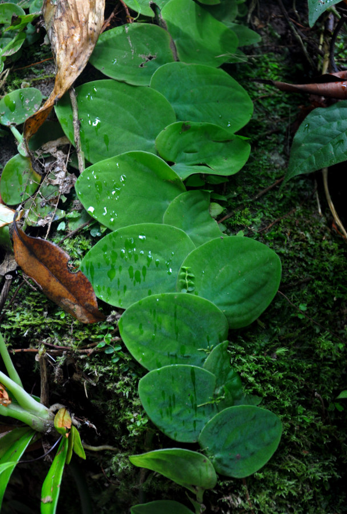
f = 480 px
* **the brown dead leaf at column 56, row 276 physical width:** 0.031 meters
* **the round green leaf at column 116, row 117 span across:** 0.061 meters
* **the dry stick at column 76, row 128 distance from viewpoint:** 0.396 meters
* **the brown dead leaf at column 56, row 276 estimated length:** 0.091 meters
* **the round green leaf at column 116, row 117 size along longest axis:** 0.096 meters
